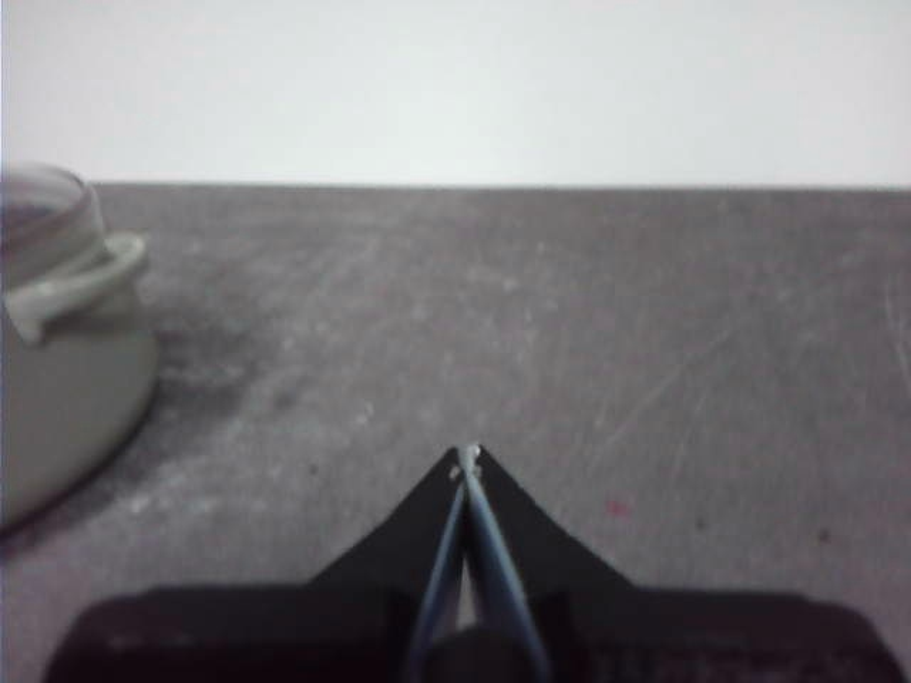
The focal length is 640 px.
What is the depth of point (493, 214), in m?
0.689
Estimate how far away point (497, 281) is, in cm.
54.1
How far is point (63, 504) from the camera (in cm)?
33.3
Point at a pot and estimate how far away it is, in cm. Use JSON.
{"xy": [64, 357], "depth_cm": 30.0}
